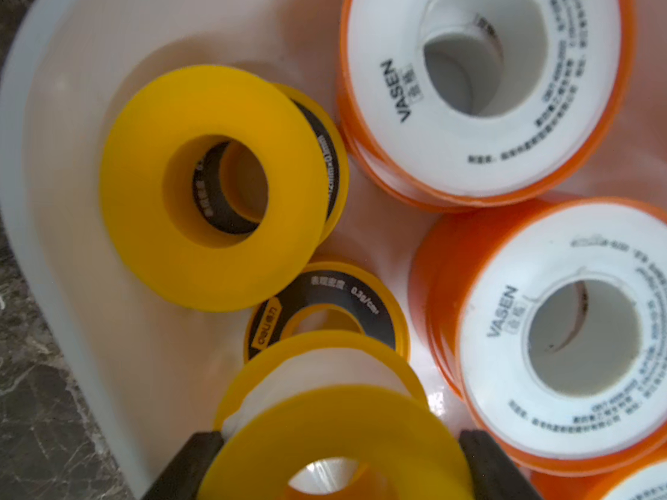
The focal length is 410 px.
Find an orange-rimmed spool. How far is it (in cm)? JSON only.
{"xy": [592, 328], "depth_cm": 11.9}
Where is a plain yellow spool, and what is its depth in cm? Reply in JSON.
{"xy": [212, 270], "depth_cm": 10.5}
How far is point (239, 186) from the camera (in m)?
0.124
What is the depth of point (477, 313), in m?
0.105
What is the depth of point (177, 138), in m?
0.101
